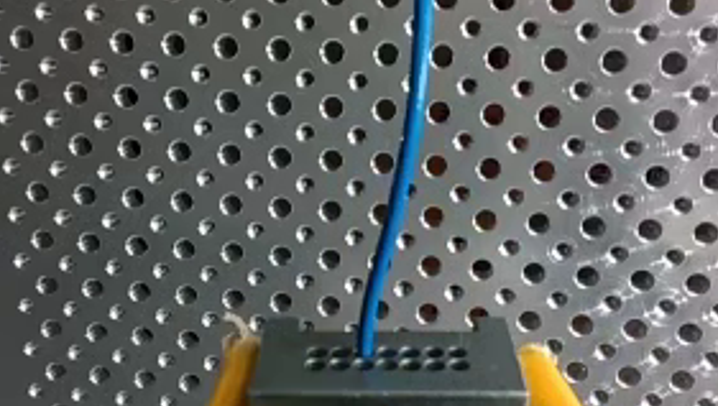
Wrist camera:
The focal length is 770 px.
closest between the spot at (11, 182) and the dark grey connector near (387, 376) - the dark grey connector near (387, 376)
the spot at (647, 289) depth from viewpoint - 29.1 centimeters
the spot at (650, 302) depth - 29.2 centimeters
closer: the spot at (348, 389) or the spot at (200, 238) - the spot at (348, 389)
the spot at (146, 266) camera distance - 31.8 centimeters
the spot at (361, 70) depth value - 28.7 centimeters
